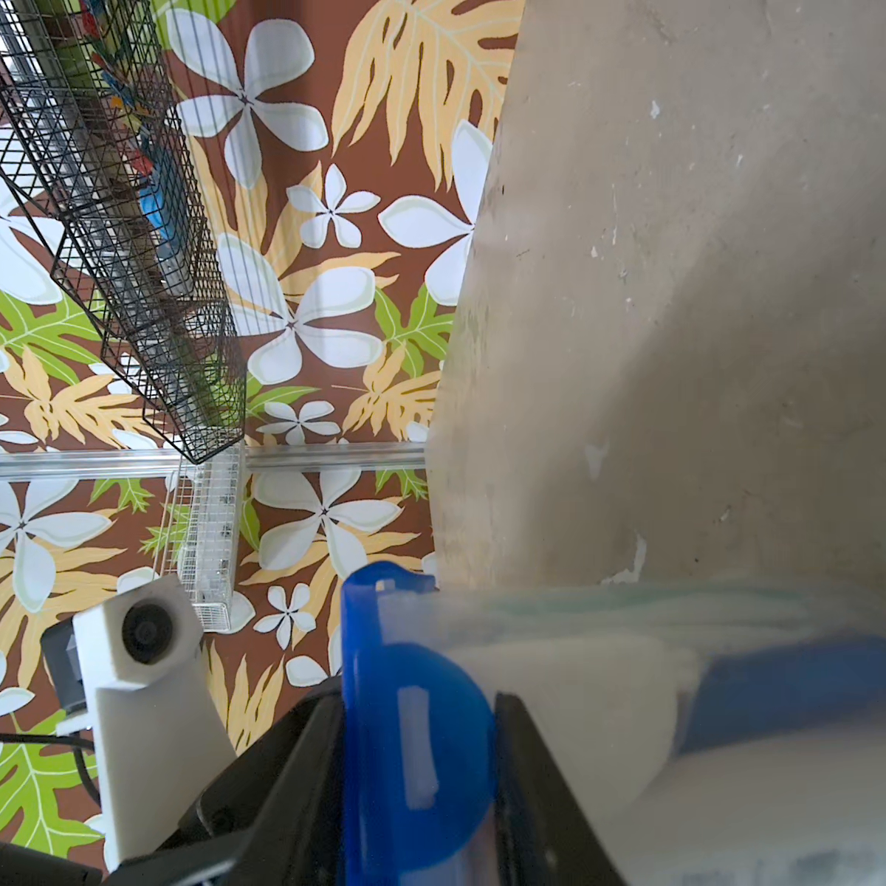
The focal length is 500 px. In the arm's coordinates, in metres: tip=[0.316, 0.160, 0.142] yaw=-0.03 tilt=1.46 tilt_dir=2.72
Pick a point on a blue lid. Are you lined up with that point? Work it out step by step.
Blue lid: at (400, 838)
Spot straight below the gripper: (572, 714)
Error right in the picture ≈ 0.017 m (measured in the arm's xy plane; from this camera angle, the point appears left of the landing spot)
Error up in the picture ≈ -0.005 m
Picture right, in the arm's axes = (cos(yaw), sin(yaw)) = (cos(-0.03), sin(-0.03)) = (1.000, -0.030)
Picture up, in the arm's axes = (-sin(yaw), cos(yaw)) = (0.030, 1.000)
Move = error right * picture right + error up * picture up = 0.017 * (1.000, -0.030) + (-0.005) * (0.030, 1.000) = (0.017, -0.006) m
Goal = tip + move = (0.316, 0.160) + (0.017, -0.006) = (0.333, 0.154) m
Distance to move = sqrt(0.017^2 + (-0.006)^2) = 0.018 m
Lined up (within 0.02 m)? 0.018 < 0.02, so yes
